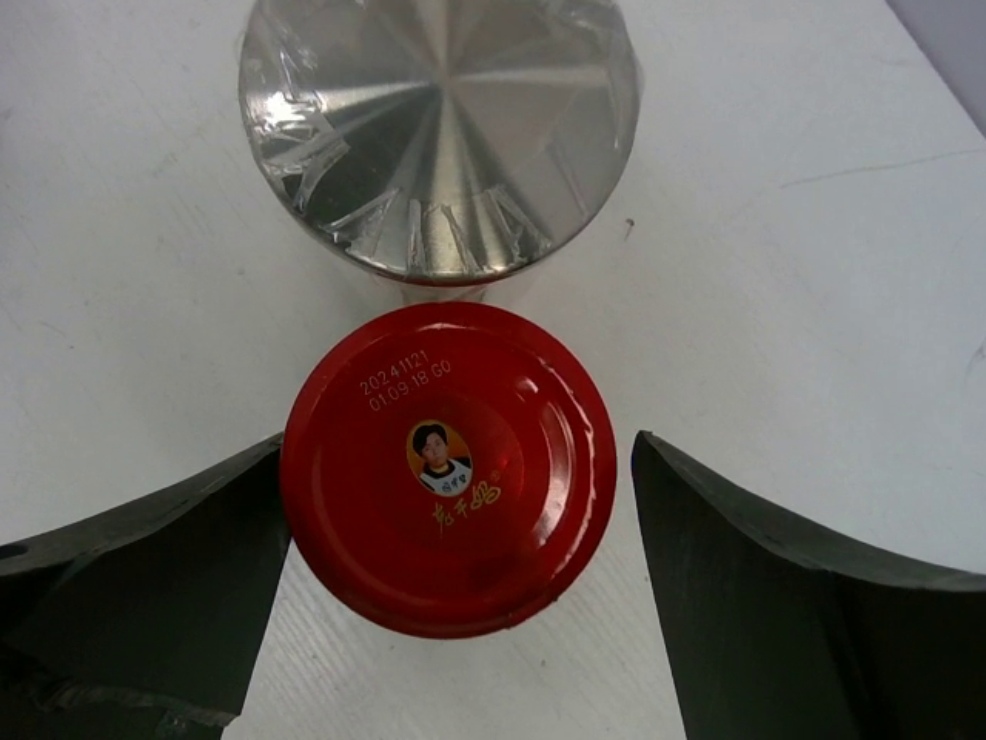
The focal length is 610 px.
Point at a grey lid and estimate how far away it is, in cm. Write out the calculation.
Location: (447, 139)
Opposite edges: (251, 142), (630, 142)
Apparent span = 630 - 251 = 379 px
Real span: about 6.4 cm
Depth = focal length * real span / apparent span = 610 * 6.4 / 379 = 10.3 cm
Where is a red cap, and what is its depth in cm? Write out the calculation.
Location: (450, 454)
Opposite edges: (448, 302), (448, 637)
Apparent span = 637 - 302 = 335 px
Real span: about 6.5 cm
Depth = focal length * real span / apparent span = 610 * 6.5 / 335 = 11.8 cm
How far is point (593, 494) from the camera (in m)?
0.118
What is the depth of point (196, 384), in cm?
24.2
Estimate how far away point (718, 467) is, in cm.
26.1
